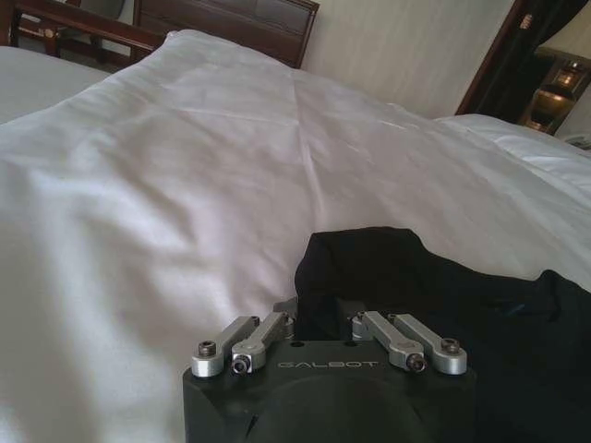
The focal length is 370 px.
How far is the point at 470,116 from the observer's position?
4.690ft

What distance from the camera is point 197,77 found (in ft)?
2.182

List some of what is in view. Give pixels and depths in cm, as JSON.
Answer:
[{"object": "black fabric", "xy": [388, 269], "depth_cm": 28.2}]

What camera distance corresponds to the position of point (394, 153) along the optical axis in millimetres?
616

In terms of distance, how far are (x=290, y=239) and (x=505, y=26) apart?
3.570 m

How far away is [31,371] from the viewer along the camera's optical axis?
144mm

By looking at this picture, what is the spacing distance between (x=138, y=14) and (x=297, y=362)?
283.5 cm

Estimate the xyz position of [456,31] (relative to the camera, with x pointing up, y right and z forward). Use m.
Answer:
(1.632, 1.327, 3.017)

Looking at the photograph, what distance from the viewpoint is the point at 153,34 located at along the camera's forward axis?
1174 mm

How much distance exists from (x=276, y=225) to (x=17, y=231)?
0.162 meters

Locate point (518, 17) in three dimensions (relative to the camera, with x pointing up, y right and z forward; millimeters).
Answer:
(1670, 1753, 2871)

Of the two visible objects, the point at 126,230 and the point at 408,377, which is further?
the point at 126,230

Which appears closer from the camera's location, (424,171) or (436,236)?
(436,236)

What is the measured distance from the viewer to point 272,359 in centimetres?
13.6

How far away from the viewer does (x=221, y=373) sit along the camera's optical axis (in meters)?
0.128

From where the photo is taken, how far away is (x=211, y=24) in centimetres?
241.8

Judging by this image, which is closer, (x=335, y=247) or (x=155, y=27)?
(x=335, y=247)

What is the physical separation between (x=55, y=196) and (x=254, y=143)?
24.5 cm
